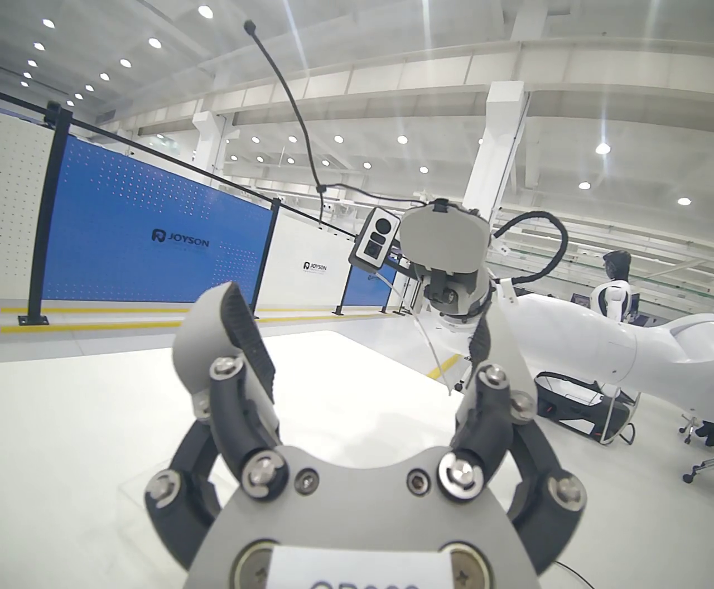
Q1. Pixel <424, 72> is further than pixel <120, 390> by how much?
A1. about 3.22 m

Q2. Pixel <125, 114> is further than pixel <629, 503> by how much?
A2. about 3.55 m

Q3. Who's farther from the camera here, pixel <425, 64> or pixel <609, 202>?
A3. pixel <609, 202>

